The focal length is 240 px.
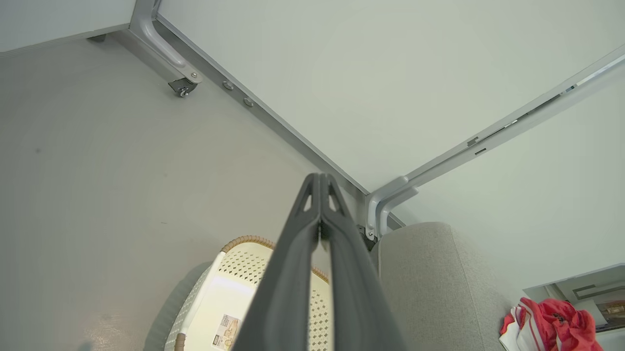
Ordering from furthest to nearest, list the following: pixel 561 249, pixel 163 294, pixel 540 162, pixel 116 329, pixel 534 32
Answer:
pixel 561 249 > pixel 540 162 > pixel 534 32 > pixel 163 294 > pixel 116 329

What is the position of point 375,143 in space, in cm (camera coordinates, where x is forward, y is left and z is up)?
(82.5, -21.7, 8.7)

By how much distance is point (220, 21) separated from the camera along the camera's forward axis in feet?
2.162

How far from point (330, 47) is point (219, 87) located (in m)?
0.399

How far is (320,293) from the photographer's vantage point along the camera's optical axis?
49.8 centimetres

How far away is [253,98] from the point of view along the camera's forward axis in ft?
2.619

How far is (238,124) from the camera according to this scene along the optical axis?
78.1cm

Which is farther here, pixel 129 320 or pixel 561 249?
pixel 561 249

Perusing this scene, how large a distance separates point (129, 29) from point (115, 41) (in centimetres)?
8.7

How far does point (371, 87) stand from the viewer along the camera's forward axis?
70.8 centimetres

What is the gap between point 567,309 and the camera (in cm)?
45.3

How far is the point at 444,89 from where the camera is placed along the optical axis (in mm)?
678

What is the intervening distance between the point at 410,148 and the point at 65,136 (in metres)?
0.895

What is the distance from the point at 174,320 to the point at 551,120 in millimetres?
1063

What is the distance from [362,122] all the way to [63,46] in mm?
798

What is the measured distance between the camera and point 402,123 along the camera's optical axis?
2.503ft

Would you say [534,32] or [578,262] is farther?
[578,262]

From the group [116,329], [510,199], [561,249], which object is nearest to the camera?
[116,329]

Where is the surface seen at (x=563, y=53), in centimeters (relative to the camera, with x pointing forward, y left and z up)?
(56.8, -63.3, 29.1)

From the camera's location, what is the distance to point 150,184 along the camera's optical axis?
0.507 meters

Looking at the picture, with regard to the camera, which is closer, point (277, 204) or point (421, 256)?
point (421, 256)

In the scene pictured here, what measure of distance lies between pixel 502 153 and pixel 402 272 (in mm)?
518

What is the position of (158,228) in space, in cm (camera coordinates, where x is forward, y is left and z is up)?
(47.5, 31.1, -12.1)
